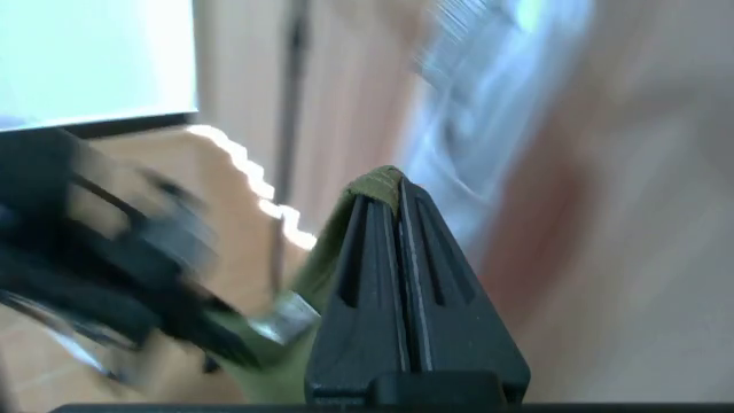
What's the z-distance of pixel (545, 76) from the camera (mm)?
505
What's the z-distance of pixel (664, 211) from the camera (mm)?
472
What's the z-distance of pixel (703, 260) from the camera (mm)?
461
What's the z-distance of pixel (551, 349) from the camera (mm)?
658
What's the z-distance of pixel (651, 150) from the camera (mm)?
459
